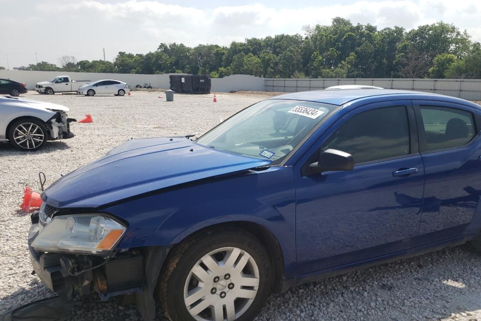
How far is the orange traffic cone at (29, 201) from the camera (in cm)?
562.1
